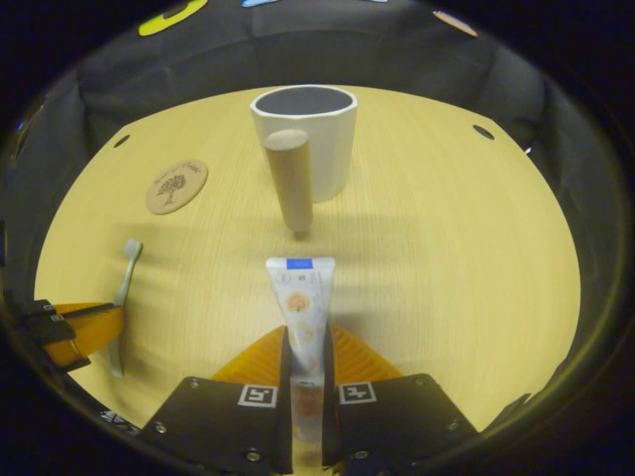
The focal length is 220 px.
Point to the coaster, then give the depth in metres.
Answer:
(176, 186), 0.207 metres

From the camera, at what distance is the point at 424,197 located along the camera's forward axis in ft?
0.647

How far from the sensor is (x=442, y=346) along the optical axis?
133mm

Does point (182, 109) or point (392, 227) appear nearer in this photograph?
point (392, 227)

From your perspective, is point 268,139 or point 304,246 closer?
point 268,139

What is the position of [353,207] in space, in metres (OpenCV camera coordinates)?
(0.033, -0.032, 0.192)

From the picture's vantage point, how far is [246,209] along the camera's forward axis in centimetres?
19.4

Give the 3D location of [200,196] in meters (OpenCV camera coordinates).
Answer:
(-0.127, -0.053, 0.204)

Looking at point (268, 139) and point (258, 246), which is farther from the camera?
point (258, 246)

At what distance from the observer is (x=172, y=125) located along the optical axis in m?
0.299

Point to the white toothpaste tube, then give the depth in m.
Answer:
(301, 297), 0.123 m

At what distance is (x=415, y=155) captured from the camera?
22.7 centimetres

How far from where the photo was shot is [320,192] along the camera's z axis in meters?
0.183

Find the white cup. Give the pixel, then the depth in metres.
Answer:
[313,135], 0.126 metres

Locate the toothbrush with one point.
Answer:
(124, 281)

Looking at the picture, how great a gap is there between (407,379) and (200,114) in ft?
1.669

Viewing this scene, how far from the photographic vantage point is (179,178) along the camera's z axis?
8.37 inches

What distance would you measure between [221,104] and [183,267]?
0.394 m

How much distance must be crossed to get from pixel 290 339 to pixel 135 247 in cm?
19.9

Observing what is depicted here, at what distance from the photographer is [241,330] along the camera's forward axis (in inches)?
5.64

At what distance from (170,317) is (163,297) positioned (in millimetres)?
23
